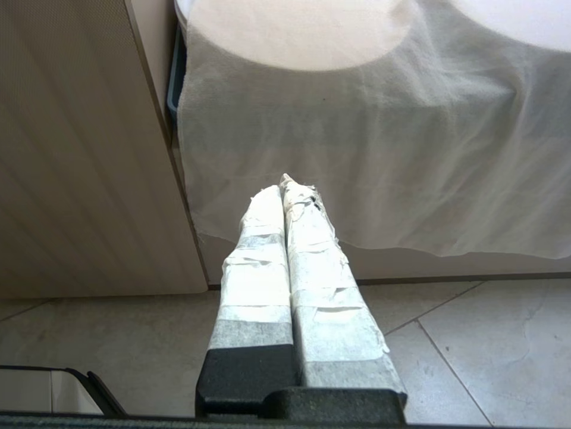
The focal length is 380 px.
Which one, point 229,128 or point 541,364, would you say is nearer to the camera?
point 229,128

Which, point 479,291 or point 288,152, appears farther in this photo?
point 479,291

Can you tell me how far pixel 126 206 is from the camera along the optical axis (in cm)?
42.7

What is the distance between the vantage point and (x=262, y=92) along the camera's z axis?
0.339 m

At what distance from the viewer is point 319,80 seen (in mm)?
336

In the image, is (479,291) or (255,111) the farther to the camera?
(479,291)

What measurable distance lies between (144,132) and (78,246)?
261 mm

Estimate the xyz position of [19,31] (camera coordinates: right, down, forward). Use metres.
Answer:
(-0.179, -0.123, 0.239)

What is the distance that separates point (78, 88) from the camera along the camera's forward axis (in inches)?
11.20

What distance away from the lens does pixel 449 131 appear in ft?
1.253

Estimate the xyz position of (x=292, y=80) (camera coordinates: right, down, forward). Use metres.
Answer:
(0.005, -0.116, 0.333)

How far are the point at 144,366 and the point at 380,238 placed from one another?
1.493 ft

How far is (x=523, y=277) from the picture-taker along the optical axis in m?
0.772

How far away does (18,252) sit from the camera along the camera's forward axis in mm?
504

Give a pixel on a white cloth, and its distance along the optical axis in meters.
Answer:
(404, 149), 0.396 meters

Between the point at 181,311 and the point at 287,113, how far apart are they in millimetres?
484

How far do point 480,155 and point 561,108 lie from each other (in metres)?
0.079

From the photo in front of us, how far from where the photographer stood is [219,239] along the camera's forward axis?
0.529 m
